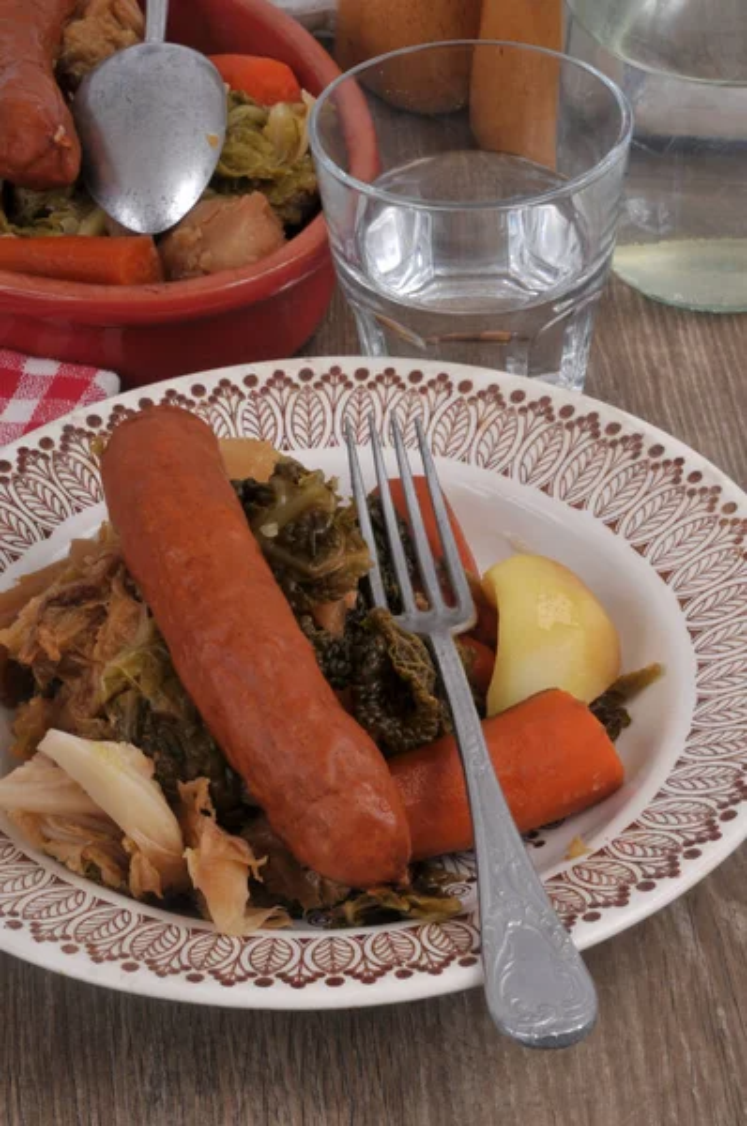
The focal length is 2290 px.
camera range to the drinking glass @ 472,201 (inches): 29
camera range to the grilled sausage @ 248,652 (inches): 22
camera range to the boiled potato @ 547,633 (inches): 24
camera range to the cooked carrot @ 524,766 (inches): 23
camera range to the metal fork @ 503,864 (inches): 21
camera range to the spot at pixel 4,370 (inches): 30
